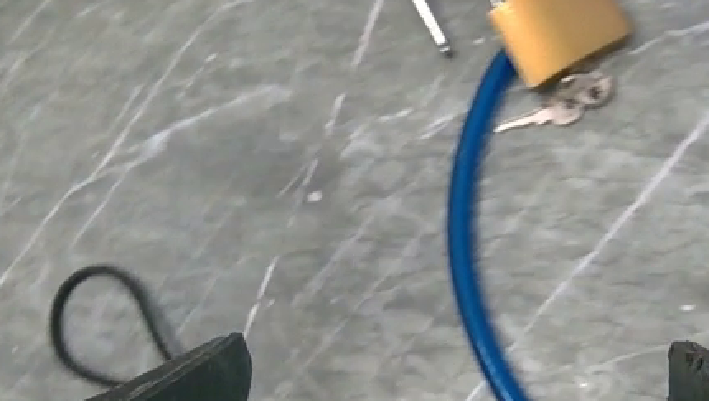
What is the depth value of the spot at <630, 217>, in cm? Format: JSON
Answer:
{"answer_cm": 31.7}
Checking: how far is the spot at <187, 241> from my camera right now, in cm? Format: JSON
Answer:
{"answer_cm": 42.8}
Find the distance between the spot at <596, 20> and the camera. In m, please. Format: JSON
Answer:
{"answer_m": 0.341}
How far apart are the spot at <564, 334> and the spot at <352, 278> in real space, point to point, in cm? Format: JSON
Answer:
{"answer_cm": 11.5}
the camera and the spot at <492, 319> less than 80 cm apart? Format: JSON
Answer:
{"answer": true}
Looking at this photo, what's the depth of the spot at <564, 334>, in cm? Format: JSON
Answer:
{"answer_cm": 31.1}
